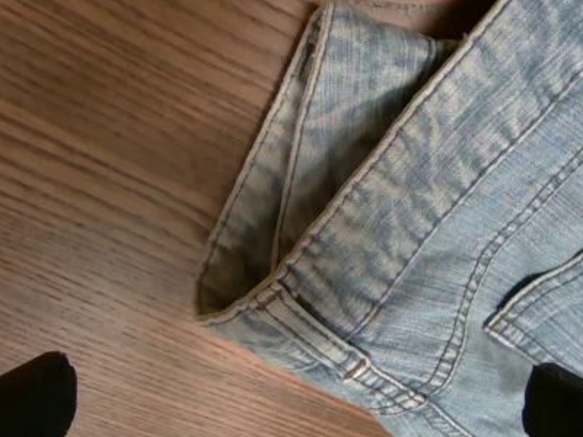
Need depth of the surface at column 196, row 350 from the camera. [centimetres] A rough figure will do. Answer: 21 cm
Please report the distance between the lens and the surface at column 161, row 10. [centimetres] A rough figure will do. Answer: 17 cm
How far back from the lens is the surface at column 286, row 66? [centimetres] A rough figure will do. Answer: 17 cm
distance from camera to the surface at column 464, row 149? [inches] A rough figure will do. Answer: 7 in
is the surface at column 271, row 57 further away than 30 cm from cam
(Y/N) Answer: N
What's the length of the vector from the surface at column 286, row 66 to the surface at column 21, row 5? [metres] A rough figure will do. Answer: 0.09 m
